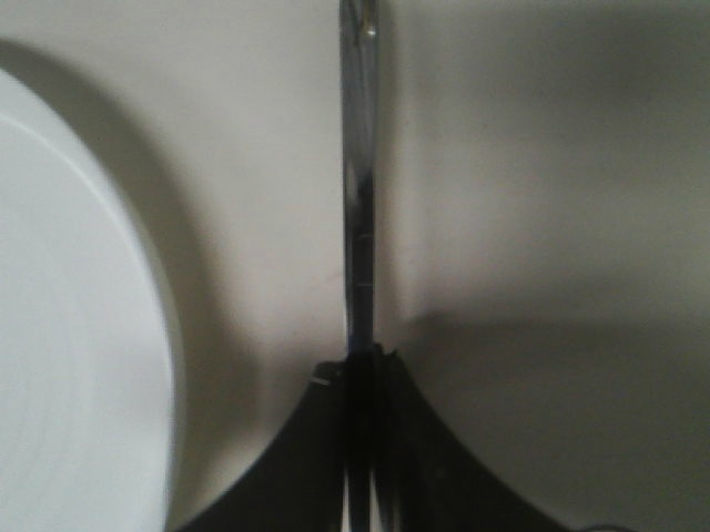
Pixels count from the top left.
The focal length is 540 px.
How far into the scene is point (655, 191), counting from the camera (metres)? Number only.
Answer: 0.119
How far into the scene is point (110, 396), counting from the camera (metres)? Number only.
Answer: 0.140
How far into the scene is point (456, 183), counting from the camera (metres)? Number only.
Answer: 0.127
